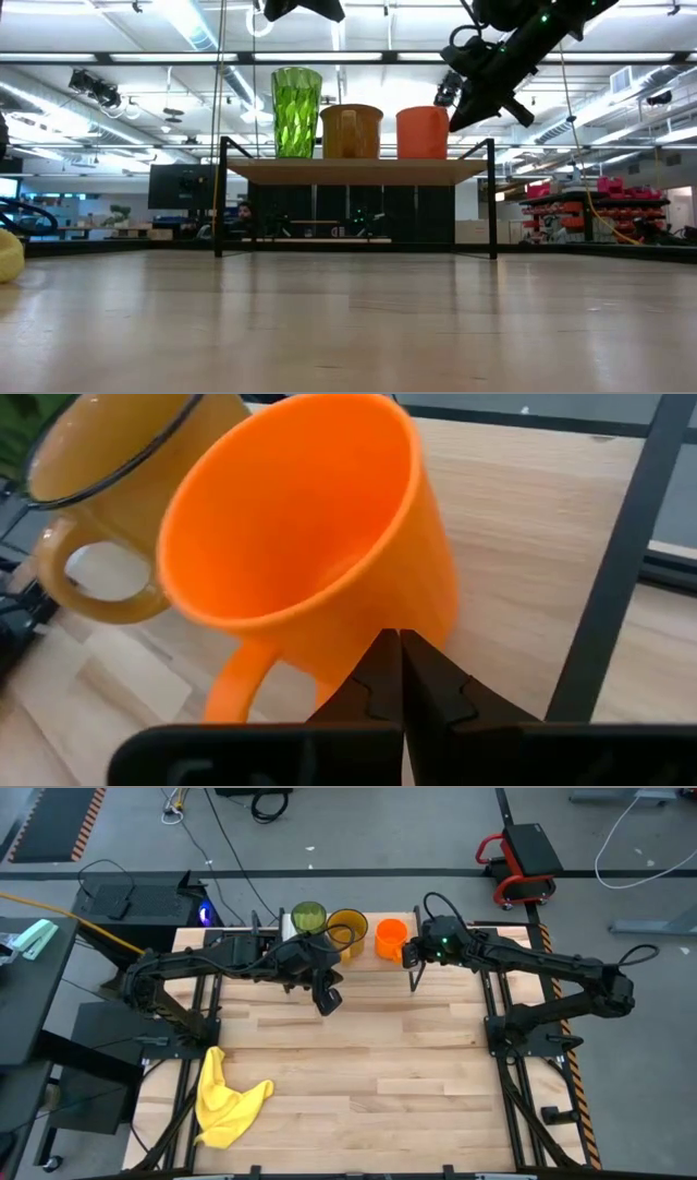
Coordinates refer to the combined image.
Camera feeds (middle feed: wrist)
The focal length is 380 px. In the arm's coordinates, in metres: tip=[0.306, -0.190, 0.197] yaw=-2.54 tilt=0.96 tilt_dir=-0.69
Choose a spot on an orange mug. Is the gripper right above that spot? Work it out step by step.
Orange mug: at (313, 542)
Going straight down, the gripper lands at: (486, 743)
Gap right in the image ≈ -0.049 m
Gap up in the image ≈ 0.066 m
Image right, in the arm's axes = (cos(yaw), sin(yaw)) = (cos(-2.54), sin(-2.54)) = (-0.824, -0.566)
Image up, in the arm's axes = (-sin(yaw), cos(yaw)) = (0.566, -0.824)
Move = gap right × image right + gap up × image up = -0.049 × (-0.824, -0.566) + 0.066 × (0.566, -0.824) = (0.078, -0.027) m
Goal = tip + move = (0.306, -0.190) + (0.078, -0.027) = (0.384, -0.217) m
Length of the move = √(0.078² + (-0.027)²) = 0.083 m
Lined up (within 0.02 m)? 0.083 ≥ 0.02, so no
